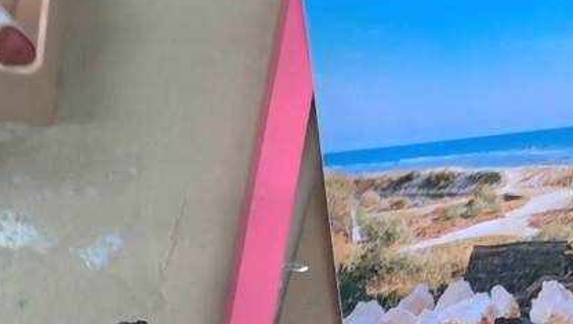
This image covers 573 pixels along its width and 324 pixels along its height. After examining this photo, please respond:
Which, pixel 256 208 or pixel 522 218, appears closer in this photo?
pixel 256 208

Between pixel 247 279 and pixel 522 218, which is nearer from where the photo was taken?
pixel 247 279

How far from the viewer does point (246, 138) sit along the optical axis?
12.20 inches

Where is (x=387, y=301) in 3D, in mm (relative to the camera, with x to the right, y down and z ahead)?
(56, 77, 318)

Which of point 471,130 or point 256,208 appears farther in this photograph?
point 471,130

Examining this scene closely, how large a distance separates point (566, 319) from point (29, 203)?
1.016 ft

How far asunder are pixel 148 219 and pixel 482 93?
207mm

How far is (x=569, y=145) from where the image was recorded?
36.7 centimetres

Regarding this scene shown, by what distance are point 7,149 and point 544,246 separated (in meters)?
0.30

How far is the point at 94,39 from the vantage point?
29.5cm

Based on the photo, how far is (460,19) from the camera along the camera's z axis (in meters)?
0.35

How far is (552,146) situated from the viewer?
1.195ft

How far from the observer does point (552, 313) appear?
348 mm

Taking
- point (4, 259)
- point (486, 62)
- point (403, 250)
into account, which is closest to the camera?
point (4, 259)

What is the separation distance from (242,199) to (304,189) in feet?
0.11

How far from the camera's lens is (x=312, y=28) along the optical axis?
32.3 cm

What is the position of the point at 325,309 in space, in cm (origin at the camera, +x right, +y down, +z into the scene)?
(2.1, 7.8, 30.8)

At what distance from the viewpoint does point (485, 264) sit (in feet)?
1.11

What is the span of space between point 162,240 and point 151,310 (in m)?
0.03

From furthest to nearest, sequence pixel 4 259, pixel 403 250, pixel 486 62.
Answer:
pixel 486 62, pixel 403 250, pixel 4 259

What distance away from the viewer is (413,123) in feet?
1.11

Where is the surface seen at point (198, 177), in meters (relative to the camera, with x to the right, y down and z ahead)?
(-0.042, 0.008, 0.300)

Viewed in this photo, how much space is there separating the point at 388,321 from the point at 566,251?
5.24 inches
